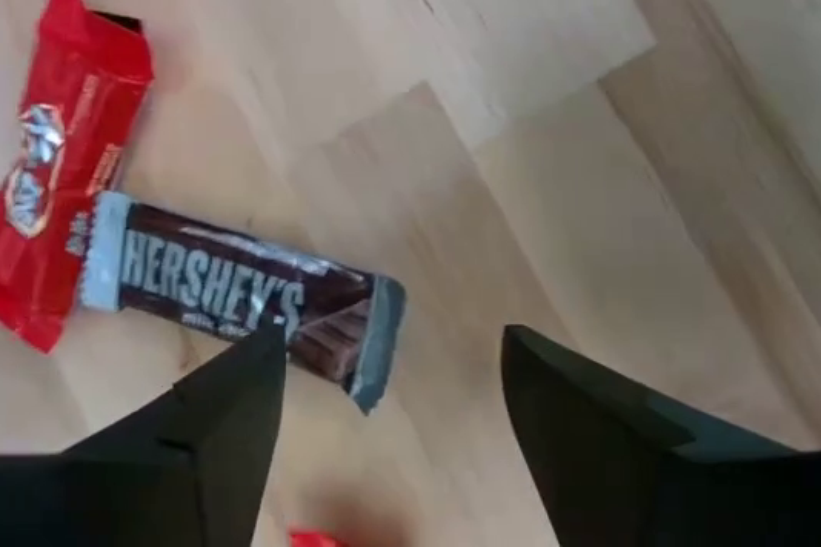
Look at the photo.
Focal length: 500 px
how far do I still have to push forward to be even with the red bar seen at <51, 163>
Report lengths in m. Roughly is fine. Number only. 0.03
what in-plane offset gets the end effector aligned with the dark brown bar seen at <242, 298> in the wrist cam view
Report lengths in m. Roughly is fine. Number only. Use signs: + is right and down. [-0.04, 0.00]
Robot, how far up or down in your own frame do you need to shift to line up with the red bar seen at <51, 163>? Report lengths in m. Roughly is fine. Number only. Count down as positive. -0.04
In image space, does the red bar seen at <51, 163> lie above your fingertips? yes
